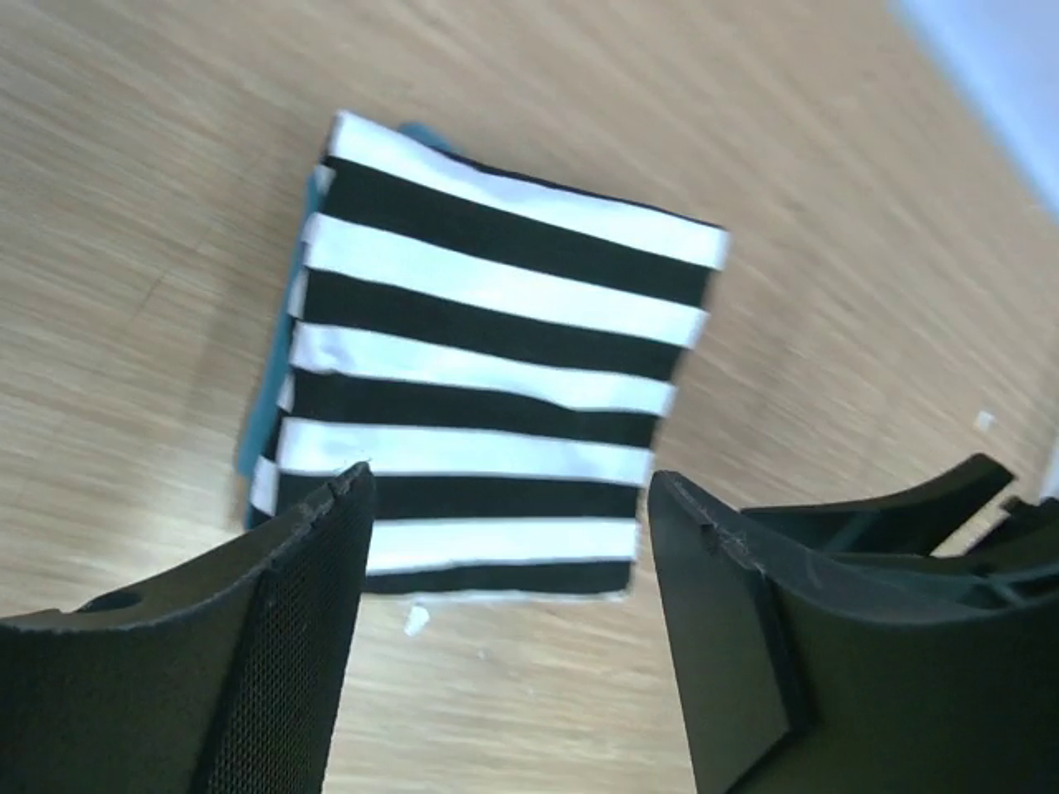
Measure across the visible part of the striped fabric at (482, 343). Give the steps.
True size ≈ 17.0 cm
Endpoints: (411, 591), (530, 180)
Size in the image = sqrt((530 - 411)^2 + (591 - 180)^2) = 428 px
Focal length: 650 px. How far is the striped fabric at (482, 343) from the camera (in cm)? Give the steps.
Distance from the camera = focal length * true size / size in the image = 650 * 17.0 / 428 = 25.8 cm
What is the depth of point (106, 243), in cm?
24.0
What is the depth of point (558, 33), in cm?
31.7
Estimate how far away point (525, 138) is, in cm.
31.7
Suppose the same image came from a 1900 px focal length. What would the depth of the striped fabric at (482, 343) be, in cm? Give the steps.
Distance from the camera = focal length * true size / size in the image = 1900 * 17.0 / 428 = 75.5 cm
